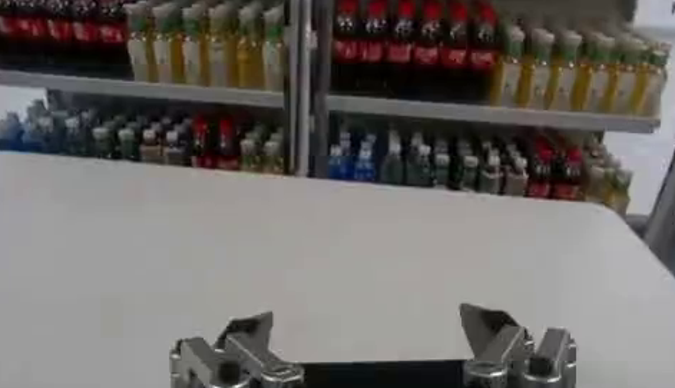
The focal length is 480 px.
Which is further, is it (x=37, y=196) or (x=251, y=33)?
(x=251, y=33)

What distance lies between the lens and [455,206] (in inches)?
22.31

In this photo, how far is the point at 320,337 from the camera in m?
0.354

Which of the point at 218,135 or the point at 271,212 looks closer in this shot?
the point at 271,212

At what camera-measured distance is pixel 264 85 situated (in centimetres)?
132.1

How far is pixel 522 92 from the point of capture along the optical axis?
4.122 feet

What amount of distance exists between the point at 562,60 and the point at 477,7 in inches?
10.62

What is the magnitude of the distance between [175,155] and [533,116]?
3.288ft

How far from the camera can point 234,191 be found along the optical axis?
1.891 feet

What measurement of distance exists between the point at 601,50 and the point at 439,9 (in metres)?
0.425

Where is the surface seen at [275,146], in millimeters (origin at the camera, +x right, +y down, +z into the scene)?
(-174, -132, 1373)

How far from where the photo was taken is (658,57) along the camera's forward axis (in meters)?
1.194

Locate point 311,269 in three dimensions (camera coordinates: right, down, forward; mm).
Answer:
(-24, 70, 436)

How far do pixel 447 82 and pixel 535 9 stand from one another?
457 millimetres

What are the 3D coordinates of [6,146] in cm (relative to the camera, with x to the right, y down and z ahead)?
(-96.6, -13.6, 142.7)

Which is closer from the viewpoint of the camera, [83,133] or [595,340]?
[595,340]

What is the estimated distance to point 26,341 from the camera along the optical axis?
33.8cm

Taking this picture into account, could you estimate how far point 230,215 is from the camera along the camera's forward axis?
0.521 m

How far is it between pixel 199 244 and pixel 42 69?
1150mm

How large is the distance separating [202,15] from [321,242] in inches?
40.37

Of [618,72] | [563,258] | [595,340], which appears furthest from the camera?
[618,72]

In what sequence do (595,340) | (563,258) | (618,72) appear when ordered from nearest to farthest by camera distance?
(595,340) → (563,258) → (618,72)

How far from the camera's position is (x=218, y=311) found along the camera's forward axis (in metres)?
0.378
